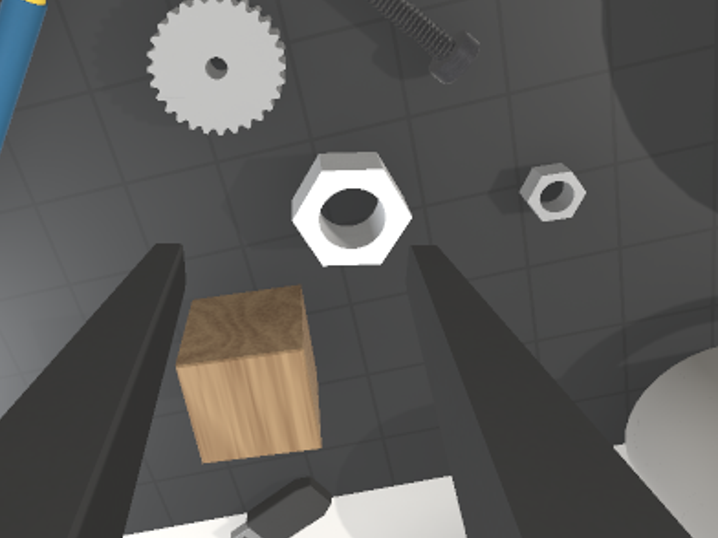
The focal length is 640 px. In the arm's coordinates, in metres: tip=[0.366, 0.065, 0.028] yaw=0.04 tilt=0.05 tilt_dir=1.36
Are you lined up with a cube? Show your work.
Cube: pixel (250, 376)
Spot straight below the gripper: (292, 124)
Gap right in the picture ≈ -0.014 m
Gap up in the picture ≈ -0.068 m
Picture right, in the arm's axes = (cos(yaw), sin(yaw)) = (cos(0.04), sin(0.04)) = (0.999, 0.040)
Picture up, in the arm's axes = (-sin(yaw), cos(yaw)) = (-0.040, 0.999)
Move = gap right * picture right + gap up * picture up = -0.014 * (0.999, 0.040) + (-0.068) * (-0.040, 0.999) = (-0.011, -0.068) m
Goal = tip + move = (0.366, 0.065) + (-0.011, -0.068) = (0.355, -0.003) m
Distance to move = sqrt((-0.011)^2 + (-0.068)^2) = 0.069 m
Lined up (within 0.02 m)? 0.069 >= 0.02, so no
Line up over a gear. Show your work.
Gear: pixel (206, 83)
Spot straight below the gripper: (292, 124)
Gap right in the picture ≈ -0.025 m
Gap up in the picture ≈ 0.016 m
Picture right, in the arm's axes = (cos(yaw), sin(yaw)) = (cos(0.04), sin(0.04)) = (0.999, 0.040)
Picture up, in the arm's axes = (-sin(yaw), cos(yaw)) = (-0.040, 0.999)
Move = gap right * picture right + gap up * picture up = -0.025 * (0.999, 0.040) + 0.016 * (-0.040, 0.999) = (-0.026, 0.015) m
Goal = tip + move = (0.366, 0.065) + (-0.026, 0.015) = (0.340, 0.080) m
Distance to move = sqrt((-0.026)^2 + 0.015^2) = 0.030 m
Lined up before moving (within 0.02 m)? 0.030 >= 0.02, so no
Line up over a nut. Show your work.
Nut: pixel (363, 235)
Spot straight below the gripper: (292, 124)
Gap right in the picture ≈ 0.023 m
Gap up in the picture ≈ -0.035 m
Picture right, in the arm's axes = (cos(yaw), sin(yaw)) = (cos(0.04), sin(0.04)) = (0.999, 0.040)
Picture up, in the arm's axes = (-sin(yaw), cos(yaw)) = (-0.040, 0.999)
Move = gap right * picture right + gap up * picture up = 0.023 * (0.999, 0.040) + (-0.035) * (-0.040, 0.999) = (0.024, -0.034) m
Goal = tip + move = (0.366, 0.065) + (0.024, -0.034) = (0.390, 0.031) m
Distance to move = sqrt(0.024^2 + (-0.034)^2) = 0.042 m
Lined up before moving (within 0.02 m)? 0.042 >= 0.02, so no
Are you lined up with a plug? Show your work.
Plug: pixel (282, 515)
Spot straight below the gripper: (292, 124)
Gap right in the picture ≈ -0.004 m
Gap up in the picture ≈ -0.161 m
Picture right, in the arm's axes = (cos(yaw), sin(yaw)) = (cos(0.04), sin(0.04)) = (0.999, 0.040)
Picture up, in the arm's axes = (-sin(yaw), cos(yaw)) = (-0.040, 0.999)
Move = gap right * picture right + gap up * picture up = -0.004 * (0.999, 0.040) + (-0.161) * (-0.040, 0.999) = (0.002, -0.161) m
Goal = tip + move = (0.366, 0.065) + (0.002, -0.161) = (0.368, -0.096) m
Distance to move = sqrt(0.002^2 + (-0.161)^2) = 0.161 m
Lined up (within 0.02 m)? 0.161 >= 0.02, so no
